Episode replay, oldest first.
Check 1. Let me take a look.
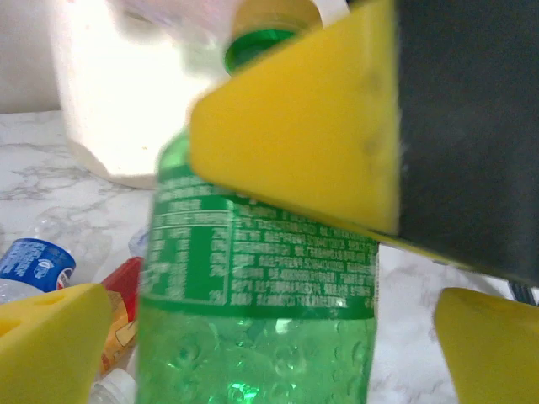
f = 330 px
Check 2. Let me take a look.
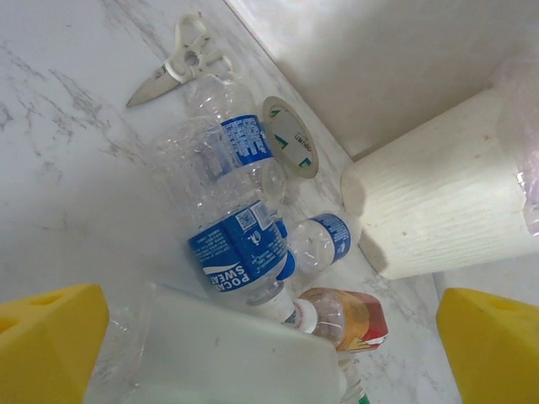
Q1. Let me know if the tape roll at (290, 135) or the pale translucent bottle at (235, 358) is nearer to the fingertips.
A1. pale translucent bottle

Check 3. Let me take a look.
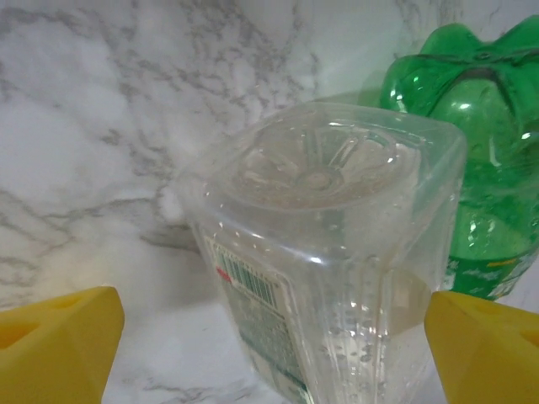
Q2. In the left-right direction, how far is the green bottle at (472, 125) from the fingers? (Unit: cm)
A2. right: 6.3

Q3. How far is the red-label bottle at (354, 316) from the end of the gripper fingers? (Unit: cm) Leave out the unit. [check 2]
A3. 23.1

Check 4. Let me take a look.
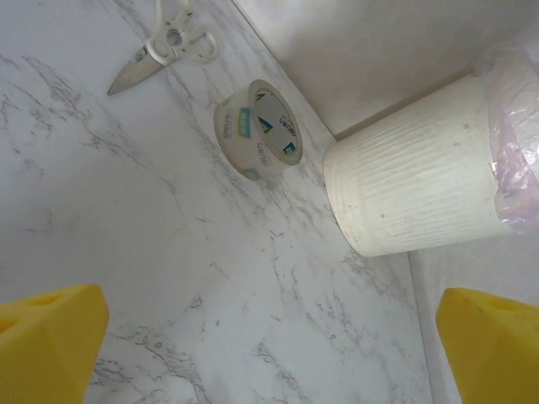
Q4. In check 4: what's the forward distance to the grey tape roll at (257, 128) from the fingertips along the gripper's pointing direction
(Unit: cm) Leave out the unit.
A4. 24.9

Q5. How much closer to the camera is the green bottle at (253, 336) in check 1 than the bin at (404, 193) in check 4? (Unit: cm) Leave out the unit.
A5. 40.3

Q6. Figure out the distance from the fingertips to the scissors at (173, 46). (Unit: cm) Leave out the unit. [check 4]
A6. 30.3

